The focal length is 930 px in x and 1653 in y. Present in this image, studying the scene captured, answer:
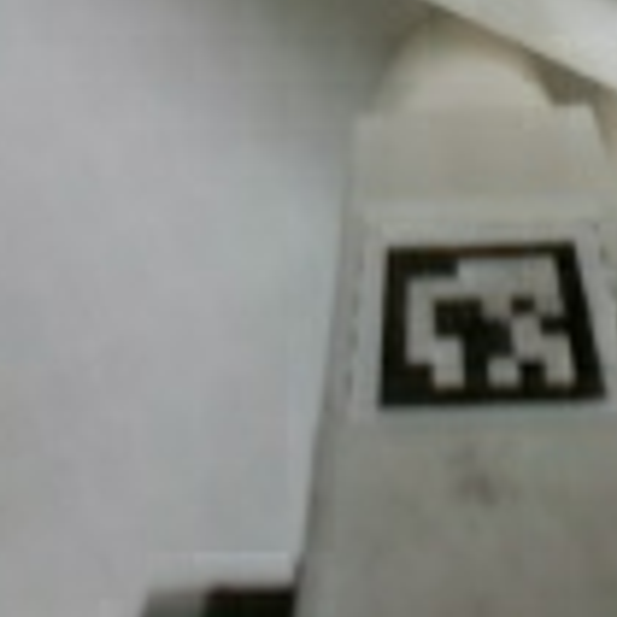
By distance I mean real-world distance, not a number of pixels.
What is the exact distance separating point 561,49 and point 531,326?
46 mm

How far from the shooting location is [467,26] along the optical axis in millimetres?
137

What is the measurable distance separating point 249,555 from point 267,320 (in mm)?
24

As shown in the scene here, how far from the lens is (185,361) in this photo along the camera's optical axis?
160mm

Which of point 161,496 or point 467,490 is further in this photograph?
point 161,496

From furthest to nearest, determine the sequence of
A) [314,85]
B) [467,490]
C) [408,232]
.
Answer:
[314,85]
[408,232]
[467,490]

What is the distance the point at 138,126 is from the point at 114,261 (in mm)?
14

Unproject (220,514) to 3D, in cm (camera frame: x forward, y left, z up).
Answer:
(16.4, 1.5, -2.0)

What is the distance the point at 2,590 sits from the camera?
0.171 meters

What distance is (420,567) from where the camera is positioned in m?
0.066

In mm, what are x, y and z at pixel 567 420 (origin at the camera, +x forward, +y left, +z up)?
(74, -21, -5)

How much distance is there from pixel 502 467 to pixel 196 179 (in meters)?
0.091

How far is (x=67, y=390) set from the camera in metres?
0.163

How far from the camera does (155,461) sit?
0.537 ft

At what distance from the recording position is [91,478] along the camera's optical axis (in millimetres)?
165

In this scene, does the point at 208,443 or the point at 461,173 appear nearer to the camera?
the point at 461,173

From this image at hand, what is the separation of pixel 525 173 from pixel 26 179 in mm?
90

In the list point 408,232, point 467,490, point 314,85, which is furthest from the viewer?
point 314,85

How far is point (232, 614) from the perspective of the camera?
8.5 cm

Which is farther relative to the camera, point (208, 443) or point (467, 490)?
point (208, 443)

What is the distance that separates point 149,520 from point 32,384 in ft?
0.075

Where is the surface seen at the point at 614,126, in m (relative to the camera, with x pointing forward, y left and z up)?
(0.130, -0.044, 0.015)

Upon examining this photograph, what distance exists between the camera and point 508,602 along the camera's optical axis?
0.064 meters
